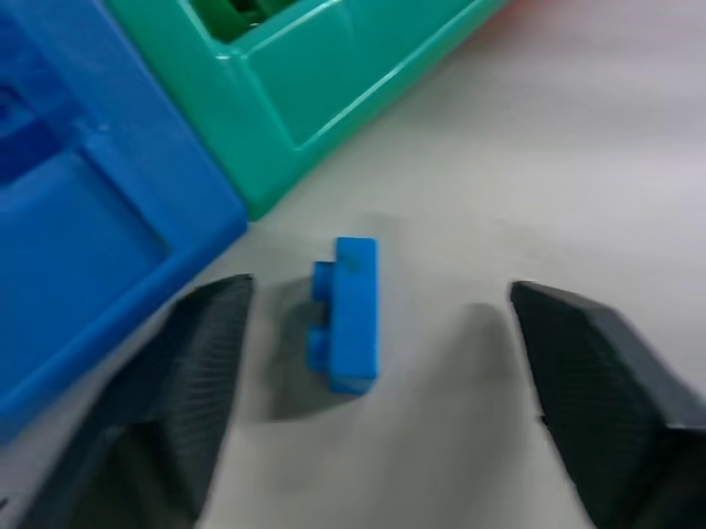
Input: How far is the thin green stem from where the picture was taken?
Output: Not found
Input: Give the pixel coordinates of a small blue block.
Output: (350, 314)
